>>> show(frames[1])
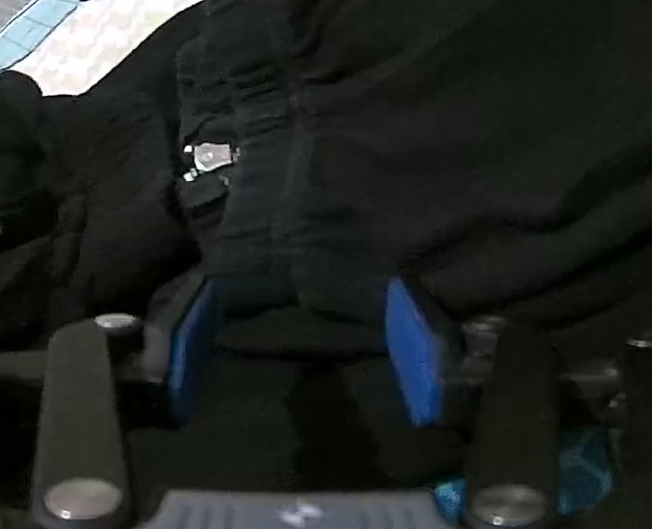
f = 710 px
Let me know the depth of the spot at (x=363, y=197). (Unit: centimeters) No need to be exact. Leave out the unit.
18
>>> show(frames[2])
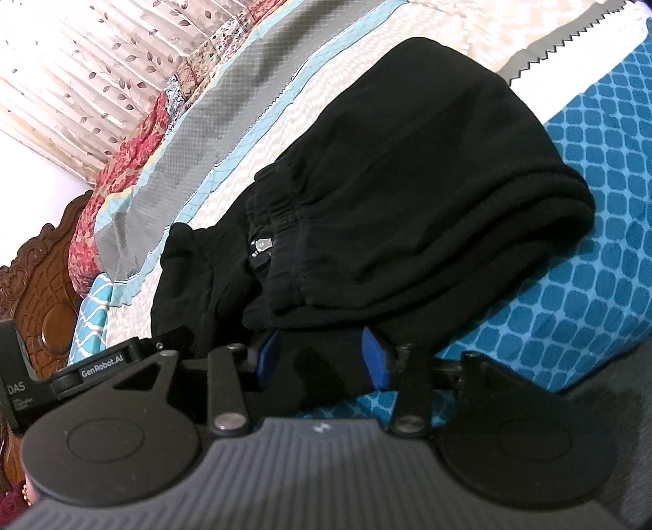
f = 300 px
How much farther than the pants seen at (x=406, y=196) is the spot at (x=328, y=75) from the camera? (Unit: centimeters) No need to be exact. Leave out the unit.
19
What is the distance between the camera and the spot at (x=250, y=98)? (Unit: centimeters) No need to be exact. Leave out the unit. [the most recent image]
59
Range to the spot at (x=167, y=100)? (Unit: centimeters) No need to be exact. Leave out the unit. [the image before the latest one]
27
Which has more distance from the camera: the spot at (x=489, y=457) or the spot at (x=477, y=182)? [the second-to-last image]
spot at (x=477, y=182)
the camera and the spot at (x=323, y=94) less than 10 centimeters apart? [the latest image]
no
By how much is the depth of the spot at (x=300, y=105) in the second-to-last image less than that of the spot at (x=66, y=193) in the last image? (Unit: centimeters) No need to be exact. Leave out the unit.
101
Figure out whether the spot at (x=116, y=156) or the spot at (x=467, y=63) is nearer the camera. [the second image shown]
spot at (x=467, y=63)
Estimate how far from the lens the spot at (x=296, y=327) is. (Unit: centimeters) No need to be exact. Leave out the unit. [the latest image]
17
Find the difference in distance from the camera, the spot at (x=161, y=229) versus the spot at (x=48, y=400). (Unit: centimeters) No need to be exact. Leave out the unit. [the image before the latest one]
15
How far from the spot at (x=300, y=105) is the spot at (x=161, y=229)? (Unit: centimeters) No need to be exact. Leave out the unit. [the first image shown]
6
